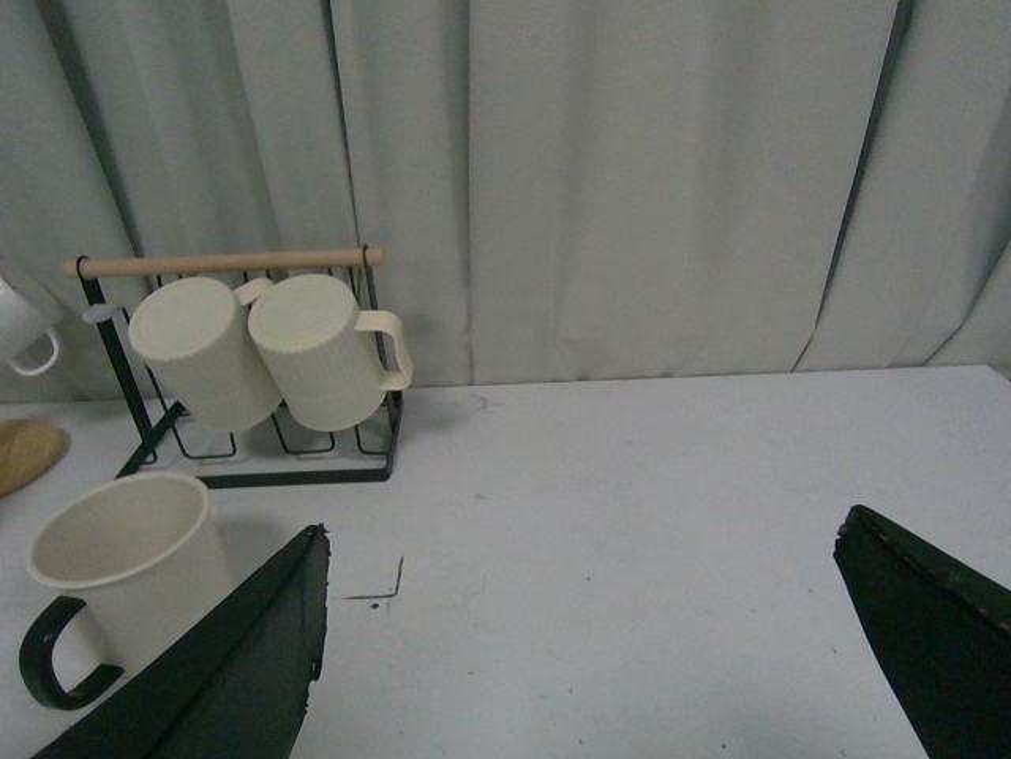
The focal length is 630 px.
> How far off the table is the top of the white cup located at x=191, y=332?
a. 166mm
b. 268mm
a.
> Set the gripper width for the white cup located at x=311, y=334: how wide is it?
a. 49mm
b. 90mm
b.
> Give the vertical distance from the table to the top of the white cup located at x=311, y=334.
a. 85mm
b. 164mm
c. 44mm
b.
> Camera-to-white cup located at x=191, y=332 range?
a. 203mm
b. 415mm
b.
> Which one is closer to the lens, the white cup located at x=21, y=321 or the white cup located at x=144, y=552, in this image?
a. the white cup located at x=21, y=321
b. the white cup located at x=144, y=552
b.
